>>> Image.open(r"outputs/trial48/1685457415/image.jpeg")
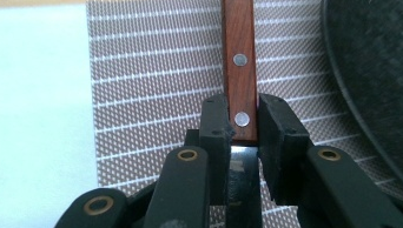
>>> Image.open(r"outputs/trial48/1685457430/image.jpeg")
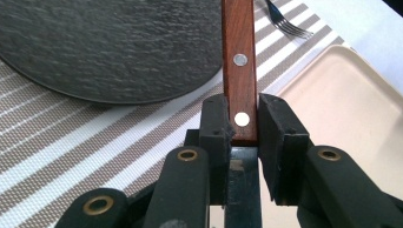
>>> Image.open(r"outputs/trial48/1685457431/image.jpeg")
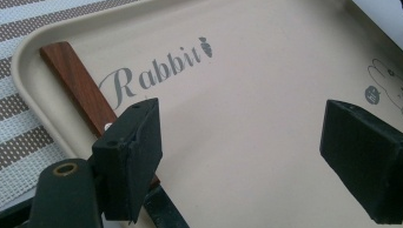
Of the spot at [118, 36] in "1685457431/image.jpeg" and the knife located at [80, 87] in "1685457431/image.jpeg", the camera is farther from the spot at [118, 36] in "1685457431/image.jpeg".
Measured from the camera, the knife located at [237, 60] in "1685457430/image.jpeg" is 0.100 m away.
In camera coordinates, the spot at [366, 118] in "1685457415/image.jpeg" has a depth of 0.110 m.
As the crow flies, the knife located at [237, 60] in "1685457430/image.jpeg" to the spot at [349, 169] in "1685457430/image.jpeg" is 0.056 m.
